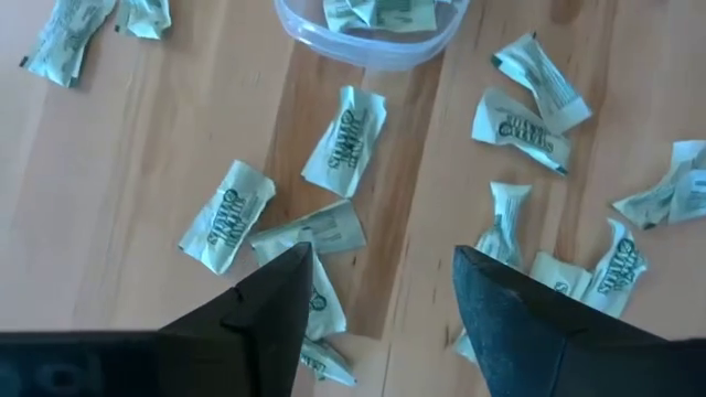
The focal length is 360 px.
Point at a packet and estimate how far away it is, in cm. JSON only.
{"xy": [212, 240], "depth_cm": 20.0}
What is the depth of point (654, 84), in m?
0.213
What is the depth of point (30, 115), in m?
0.206
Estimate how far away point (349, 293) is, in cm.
20.5
